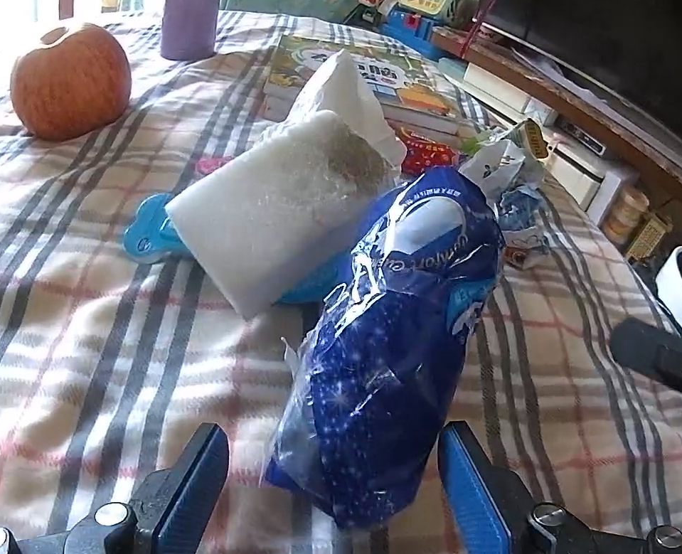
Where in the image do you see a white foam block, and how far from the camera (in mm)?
(272, 214), 152 mm

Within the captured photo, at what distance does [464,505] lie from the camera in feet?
0.292

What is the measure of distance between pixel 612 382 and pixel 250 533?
0.627ft

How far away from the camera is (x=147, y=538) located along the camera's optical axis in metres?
0.065

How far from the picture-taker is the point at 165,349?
15.7 cm

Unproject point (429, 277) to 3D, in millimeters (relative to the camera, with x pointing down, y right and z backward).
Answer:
(0, 25, -120)

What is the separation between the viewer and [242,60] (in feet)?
1.309

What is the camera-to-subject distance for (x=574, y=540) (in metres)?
0.062

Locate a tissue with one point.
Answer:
[343,93]

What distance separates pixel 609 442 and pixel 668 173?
107.0 centimetres

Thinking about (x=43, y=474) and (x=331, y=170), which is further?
(x=331, y=170)

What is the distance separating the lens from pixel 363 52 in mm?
437

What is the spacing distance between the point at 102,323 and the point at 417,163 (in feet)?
0.719

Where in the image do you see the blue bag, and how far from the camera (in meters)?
(393, 342), 0.114 meters

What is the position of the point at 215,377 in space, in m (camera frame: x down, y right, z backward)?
(0.036, -0.046, -0.151)

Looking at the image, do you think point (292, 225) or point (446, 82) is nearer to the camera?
point (292, 225)

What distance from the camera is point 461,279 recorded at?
0.122 metres

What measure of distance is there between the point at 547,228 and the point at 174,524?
0.301 m

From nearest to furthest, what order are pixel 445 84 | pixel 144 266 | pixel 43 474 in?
pixel 43 474 → pixel 144 266 → pixel 445 84

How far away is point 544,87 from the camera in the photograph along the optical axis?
1.079m
